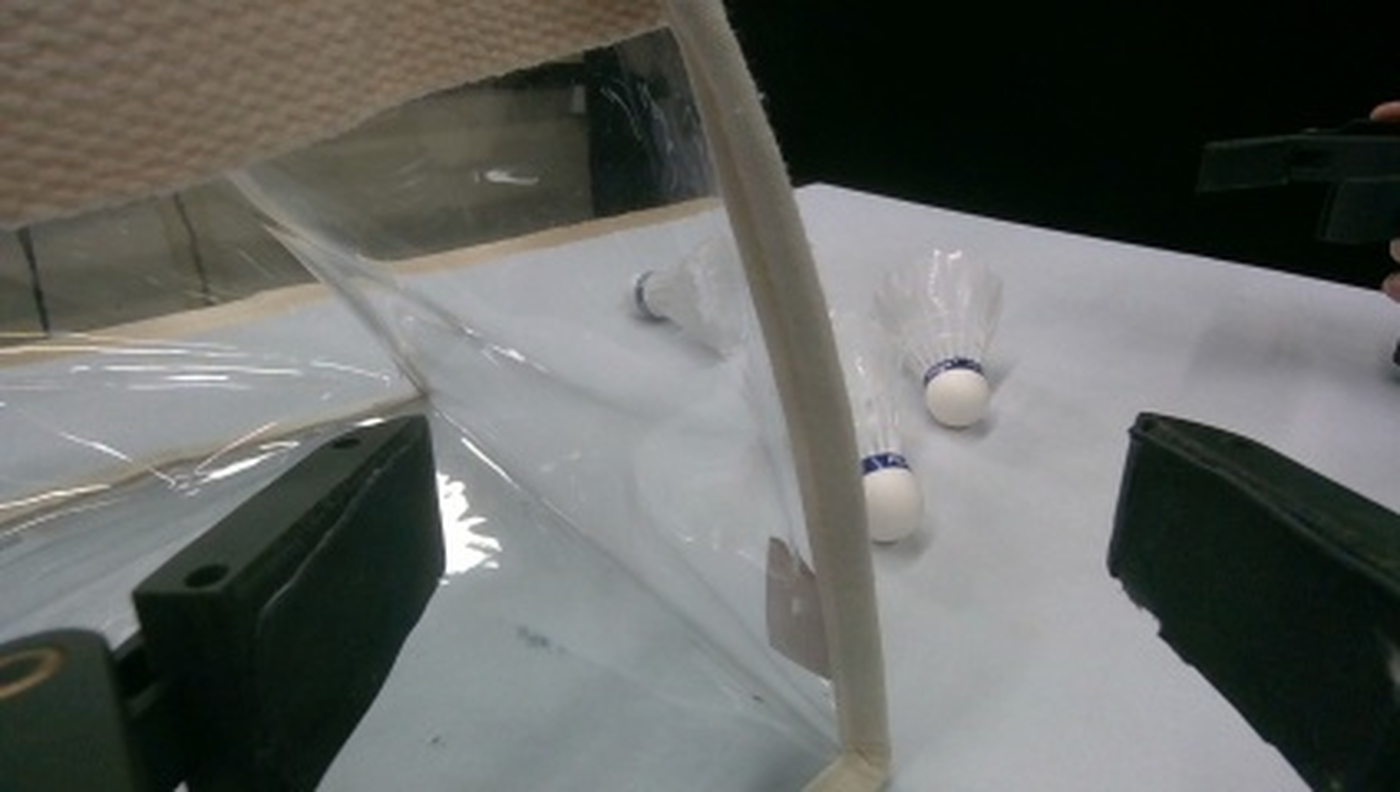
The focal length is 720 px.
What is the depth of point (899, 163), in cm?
102.8
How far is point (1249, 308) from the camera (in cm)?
44.4
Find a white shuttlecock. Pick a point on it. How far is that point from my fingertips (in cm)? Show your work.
Where the fingertips would meet: pixel (761, 444), depth ≈ 11.4 cm
White shuttlecock: pixel (939, 295), depth ≈ 32.4 cm
Ahead = object depth − fingertip depth = 32.4 − 11.4 = 21.0 cm
Right of the fingertips ≈ 9.8 cm
Down from the fingertips ≈ -5.3 cm
Total distance = √(ahead² + right² + down²) = √(21.0² + 9.8² + (-5.3)²) = 23.8 cm
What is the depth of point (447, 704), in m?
0.18
